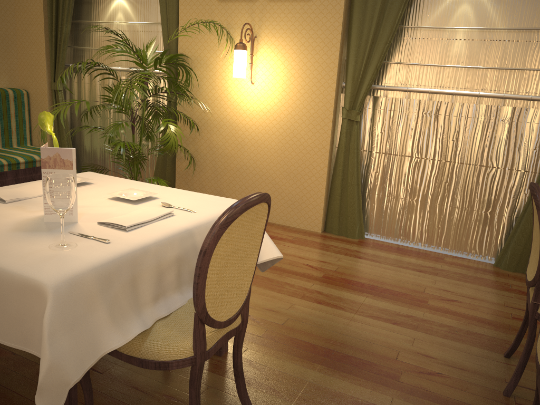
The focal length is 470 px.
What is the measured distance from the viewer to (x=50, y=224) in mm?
1680

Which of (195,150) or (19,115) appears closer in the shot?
(195,150)

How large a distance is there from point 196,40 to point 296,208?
186 centimetres

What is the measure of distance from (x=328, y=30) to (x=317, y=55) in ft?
0.70

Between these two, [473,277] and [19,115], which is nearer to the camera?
[473,277]

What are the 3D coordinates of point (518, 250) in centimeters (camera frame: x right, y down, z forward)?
(192, 37, 361)

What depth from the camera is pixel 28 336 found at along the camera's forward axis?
132 cm

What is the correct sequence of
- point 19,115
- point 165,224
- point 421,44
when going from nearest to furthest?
point 165,224 → point 421,44 → point 19,115

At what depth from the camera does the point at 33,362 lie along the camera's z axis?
212cm

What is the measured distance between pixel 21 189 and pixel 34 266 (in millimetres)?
870

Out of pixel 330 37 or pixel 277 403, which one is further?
pixel 330 37

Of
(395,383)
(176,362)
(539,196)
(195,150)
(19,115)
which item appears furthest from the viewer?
(19,115)

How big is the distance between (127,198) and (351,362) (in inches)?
52.3

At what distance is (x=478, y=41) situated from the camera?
365 cm

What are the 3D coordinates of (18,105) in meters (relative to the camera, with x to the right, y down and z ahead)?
(-2.96, -1.14, 5.50)

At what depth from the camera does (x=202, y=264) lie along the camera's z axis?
1373mm

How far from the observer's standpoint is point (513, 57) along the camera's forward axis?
140 inches

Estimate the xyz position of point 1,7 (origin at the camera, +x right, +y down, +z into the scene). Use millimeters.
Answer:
(-3051, -2223, 5320)

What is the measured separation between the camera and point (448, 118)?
380cm

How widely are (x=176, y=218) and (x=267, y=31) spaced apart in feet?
9.22

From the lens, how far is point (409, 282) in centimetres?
332

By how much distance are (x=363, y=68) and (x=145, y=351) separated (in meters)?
3.07

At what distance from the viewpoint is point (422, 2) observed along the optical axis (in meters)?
3.77
